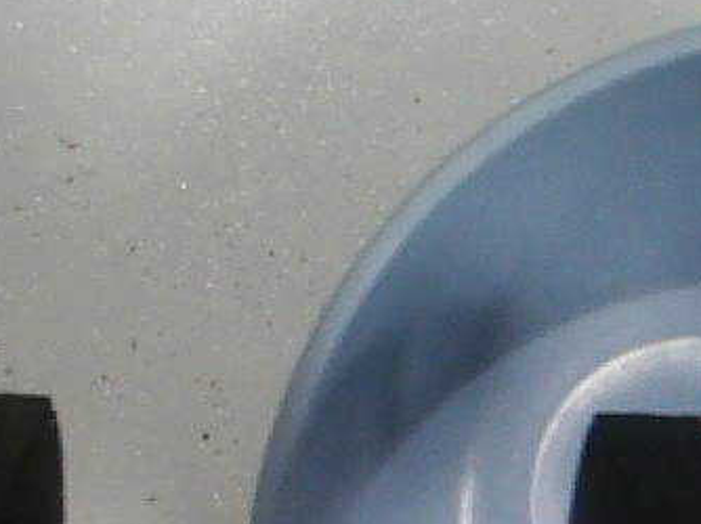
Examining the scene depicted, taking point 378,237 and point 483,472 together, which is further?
point 483,472

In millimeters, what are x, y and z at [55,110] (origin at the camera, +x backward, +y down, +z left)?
(-181, -27, 52)

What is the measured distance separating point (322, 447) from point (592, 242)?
0.05m

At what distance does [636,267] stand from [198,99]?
8.0 centimetres

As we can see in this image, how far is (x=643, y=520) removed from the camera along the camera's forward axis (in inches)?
3.67

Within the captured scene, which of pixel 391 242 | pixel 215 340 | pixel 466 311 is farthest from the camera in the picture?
pixel 215 340

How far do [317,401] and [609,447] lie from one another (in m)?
0.04

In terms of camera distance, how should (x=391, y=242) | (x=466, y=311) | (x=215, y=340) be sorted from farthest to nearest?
(x=215, y=340) > (x=466, y=311) > (x=391, y=242)

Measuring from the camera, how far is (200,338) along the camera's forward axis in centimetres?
17.9

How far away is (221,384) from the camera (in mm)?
178

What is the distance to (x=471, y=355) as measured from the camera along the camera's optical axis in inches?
6.39

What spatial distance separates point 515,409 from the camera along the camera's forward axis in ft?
0.56

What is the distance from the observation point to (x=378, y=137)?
179mm

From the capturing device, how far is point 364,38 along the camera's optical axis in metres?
0.18

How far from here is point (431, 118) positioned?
178 millimetres

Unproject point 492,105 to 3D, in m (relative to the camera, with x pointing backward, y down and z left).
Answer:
(-0.178, -0.027, -0.024)

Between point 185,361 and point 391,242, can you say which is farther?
point 185,361

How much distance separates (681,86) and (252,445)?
0.303ft

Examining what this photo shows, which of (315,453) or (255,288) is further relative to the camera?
(255,288)

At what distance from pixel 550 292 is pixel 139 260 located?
7.1cm

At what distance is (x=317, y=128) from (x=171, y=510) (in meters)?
0.07

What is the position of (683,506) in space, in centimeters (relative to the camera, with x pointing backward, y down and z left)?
(-9.5, 2.2, -3.0)

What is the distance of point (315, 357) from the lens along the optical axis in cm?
12.3
